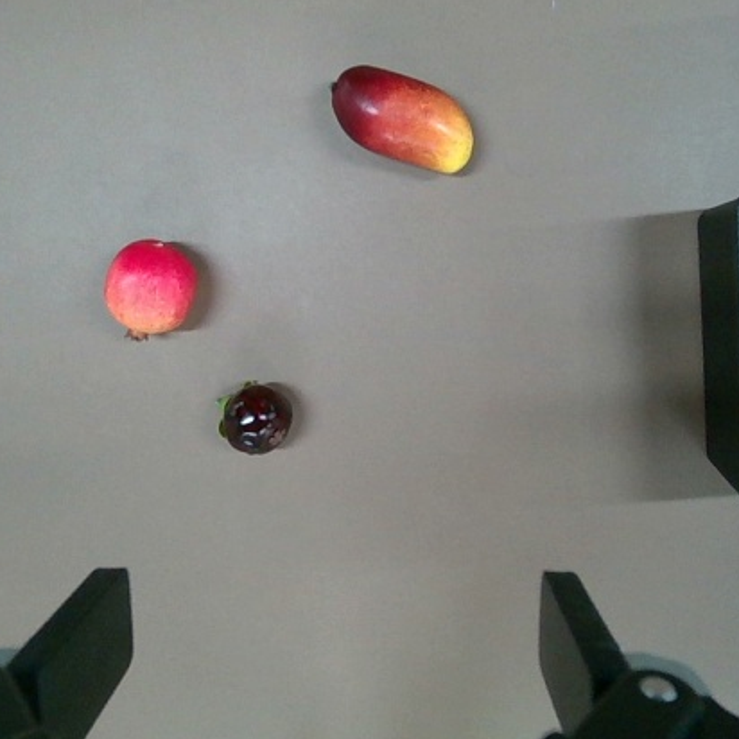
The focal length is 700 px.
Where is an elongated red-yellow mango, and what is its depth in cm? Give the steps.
Location: (395, 113)
Opposite edges: (333, 94), (472, 141)
Size in the image = sqrt((472 - 333)**2 + (141 - 94)**2) = 147 px
Actual size ~ 11.7 cm
Depth = focal length * actual size / size in the image = 700 * 11.7 / 147 = 55.7 cm
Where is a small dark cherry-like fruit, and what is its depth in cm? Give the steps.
Location: (255, 413)
Opposite edges: (255, 382), (255, 452)
Size in the image = 452 - 382 = 70 px
Actual size ~ 6.0 cm
Depth = focal length * actual size / size in the image = 700 * 6.0 / 70 = 60.0 cm
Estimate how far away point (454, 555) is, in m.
0.64
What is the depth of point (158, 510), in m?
0.66
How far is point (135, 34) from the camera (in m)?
0.60
